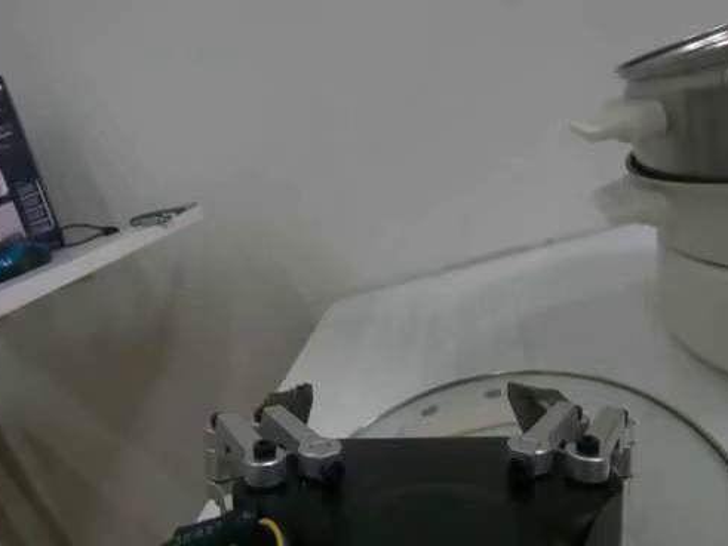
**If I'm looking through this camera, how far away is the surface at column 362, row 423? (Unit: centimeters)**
about 43.2 centimeters

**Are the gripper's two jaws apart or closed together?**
The gripper's jaws are apart.

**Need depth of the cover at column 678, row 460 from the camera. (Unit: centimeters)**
about 27.4 centimeters

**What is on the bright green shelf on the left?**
The shelf is white, not green; it holds a dark box, a blue item and a dark cable.

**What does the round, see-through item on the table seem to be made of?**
Clear glass

